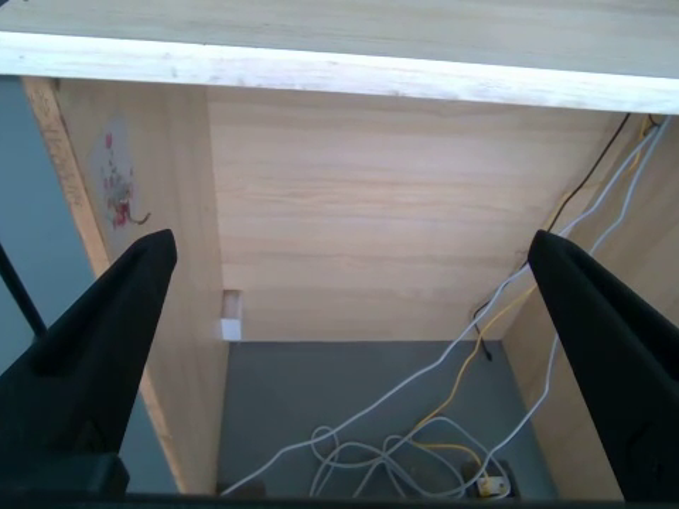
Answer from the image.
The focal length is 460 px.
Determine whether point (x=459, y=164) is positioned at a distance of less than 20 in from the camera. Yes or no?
No.
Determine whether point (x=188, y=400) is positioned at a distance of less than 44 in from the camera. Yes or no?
Yes.
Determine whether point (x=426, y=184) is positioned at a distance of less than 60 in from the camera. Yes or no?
Yes.
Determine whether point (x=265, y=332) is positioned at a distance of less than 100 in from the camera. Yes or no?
Yes.
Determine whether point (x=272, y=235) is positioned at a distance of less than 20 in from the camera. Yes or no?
No.
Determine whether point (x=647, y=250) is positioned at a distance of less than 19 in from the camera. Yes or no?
No.
